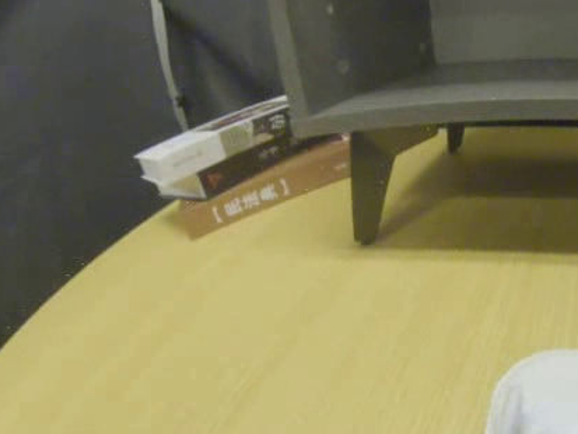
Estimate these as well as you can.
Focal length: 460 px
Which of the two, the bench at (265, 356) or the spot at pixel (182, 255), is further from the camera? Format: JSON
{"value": "spot at pixel (182, 255)"}
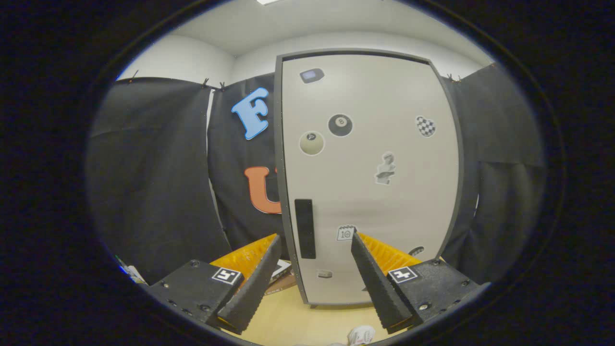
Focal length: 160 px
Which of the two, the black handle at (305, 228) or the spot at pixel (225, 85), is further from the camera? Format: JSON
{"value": "spot at pixel (225, 85)"}
